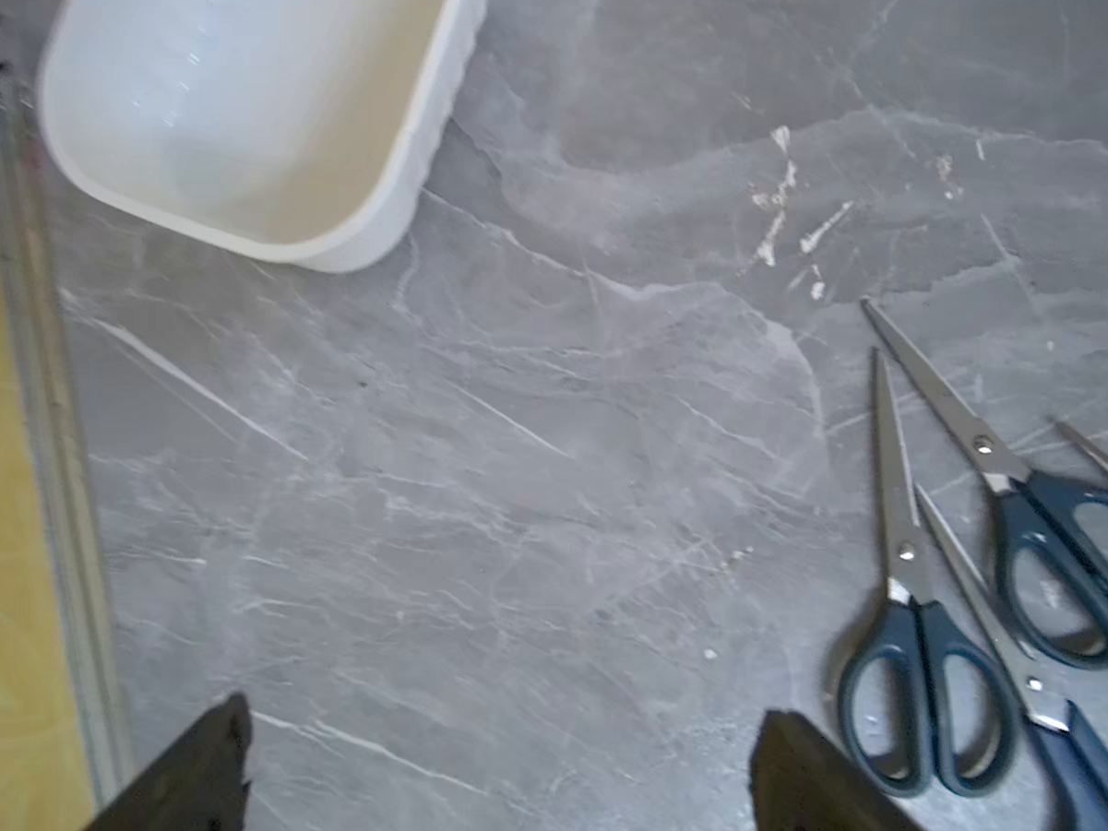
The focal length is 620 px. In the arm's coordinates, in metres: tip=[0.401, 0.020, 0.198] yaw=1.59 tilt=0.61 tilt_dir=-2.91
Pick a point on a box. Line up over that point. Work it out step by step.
Box: at (416, 147)
Spot straight below the gripper: (551, 571)
Gap right in the picture ≈ -0.050 m
Gap up in the picture ≈ 0.164 m
Picture right, in the arm's axes = (cos(yaw), sin(yaw)) = (cos(1.59), sin(1.59)) = (-0.019, 1.000)
Picture up, in the arm's axes = (-sin(yaw), cos(yaw)) = (-1.000, -0.019)
Move = gap right · picture right + gap up · picture up = -0.050 · (-0.019, 1.000) + 0.164 · (-1.000, -0.019) = (-0.163, -0.053) m
Goal = tip + move = (0.401, 0.020) + (-0.163, -0.053) = (0.238, -0.033) m
Length of the move = √((-0.163)² + (-0.053)²) = 0.171 m
Already lined up (within 0.02 m)? 0.171 ≥ 0.02, so no
